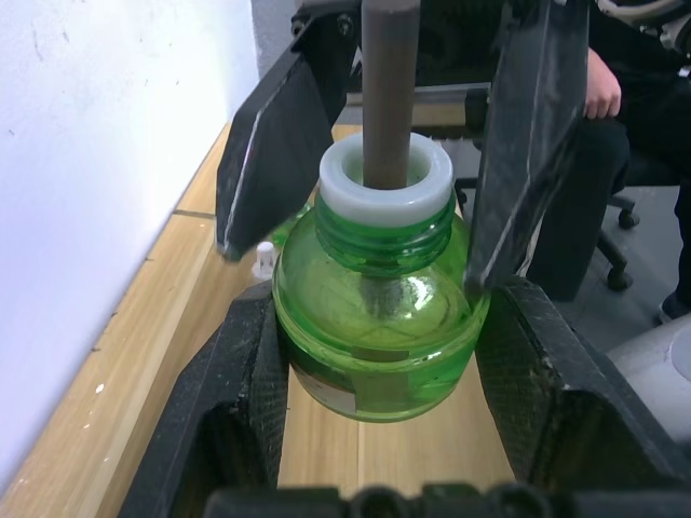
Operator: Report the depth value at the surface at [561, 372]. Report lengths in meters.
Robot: 0.061 m
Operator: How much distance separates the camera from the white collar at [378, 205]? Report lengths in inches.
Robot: 2.4 in
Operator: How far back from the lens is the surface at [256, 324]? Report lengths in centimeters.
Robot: 7.2 cm
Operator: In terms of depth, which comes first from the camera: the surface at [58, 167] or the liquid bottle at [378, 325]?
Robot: the liquid bottle at [378, 325]
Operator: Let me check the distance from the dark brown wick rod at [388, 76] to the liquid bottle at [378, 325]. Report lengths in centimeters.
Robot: 3.7 cm
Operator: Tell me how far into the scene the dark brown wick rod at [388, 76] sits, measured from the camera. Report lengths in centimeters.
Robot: 5.5 cm
